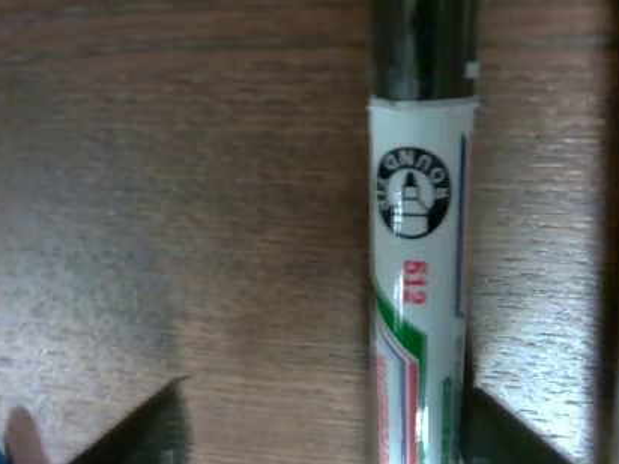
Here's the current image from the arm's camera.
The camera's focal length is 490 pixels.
the point at <373, 96> camera distance - 2.9 inches.
the point at <250, 388> vs the point at <564, 192> closest - The point at <564, 192>.
measured depth of the point at <262, 165> - 3.5 inches.
the point at <452, 110> camera range - 2.8 inches.
